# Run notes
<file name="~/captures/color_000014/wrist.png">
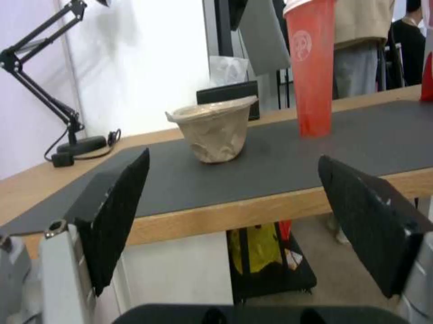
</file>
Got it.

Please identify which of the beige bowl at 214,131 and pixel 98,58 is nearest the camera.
The beige bowl at 214,131 is in front.
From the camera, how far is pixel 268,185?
The camera is 26.1 centimetres from pixel 268,185.
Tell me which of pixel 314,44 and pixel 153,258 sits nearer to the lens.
I'd say pixel 314,44.
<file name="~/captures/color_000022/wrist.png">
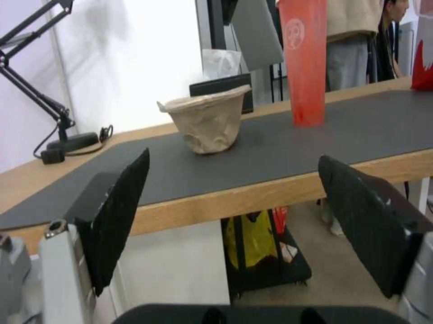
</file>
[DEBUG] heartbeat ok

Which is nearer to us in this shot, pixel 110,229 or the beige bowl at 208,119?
The closer one is pixel 110,229.
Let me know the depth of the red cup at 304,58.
The depth is 37.0 centimetres.
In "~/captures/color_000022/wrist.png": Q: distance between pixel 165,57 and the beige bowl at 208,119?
Approximately 61.2 centimetres.
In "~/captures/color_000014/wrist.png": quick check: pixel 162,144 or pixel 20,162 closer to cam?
Pixel 162,144 is closer.
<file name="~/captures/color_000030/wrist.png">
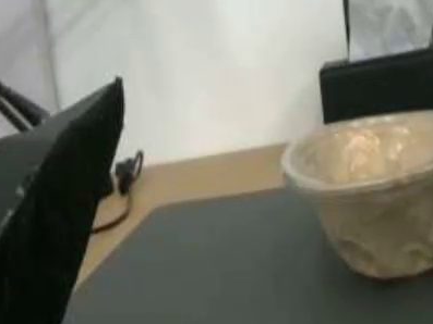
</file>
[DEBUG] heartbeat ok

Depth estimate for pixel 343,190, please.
That's 31.2 centimetres.
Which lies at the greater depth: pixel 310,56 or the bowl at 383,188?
The more distant is pixel 310,56.
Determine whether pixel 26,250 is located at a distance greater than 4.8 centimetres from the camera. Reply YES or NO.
YES.
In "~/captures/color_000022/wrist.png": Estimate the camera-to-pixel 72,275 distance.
It's 6.4 centimetres away.
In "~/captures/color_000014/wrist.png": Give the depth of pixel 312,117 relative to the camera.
Pixel 312,117 sits about 39.1 centimetres away.
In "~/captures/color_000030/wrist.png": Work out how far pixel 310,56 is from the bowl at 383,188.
approx 60.0 centimetres
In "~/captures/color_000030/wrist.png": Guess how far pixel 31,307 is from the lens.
9.4 centimetres or so.
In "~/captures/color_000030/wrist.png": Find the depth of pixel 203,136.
94.5 centimetres.
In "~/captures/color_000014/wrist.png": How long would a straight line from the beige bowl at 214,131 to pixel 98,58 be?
They're about 74.8 centimetres apart.
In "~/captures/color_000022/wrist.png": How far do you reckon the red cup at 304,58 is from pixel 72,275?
Roughly 39.4 centimetres in a straight line.
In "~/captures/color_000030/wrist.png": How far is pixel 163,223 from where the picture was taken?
It's 61.3 centimetres away.
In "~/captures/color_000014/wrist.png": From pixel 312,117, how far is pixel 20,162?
Roughly 108.2 centimetres in a straight line.
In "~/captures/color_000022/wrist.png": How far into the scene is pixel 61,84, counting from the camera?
About 81.4 centimetres from the camera.
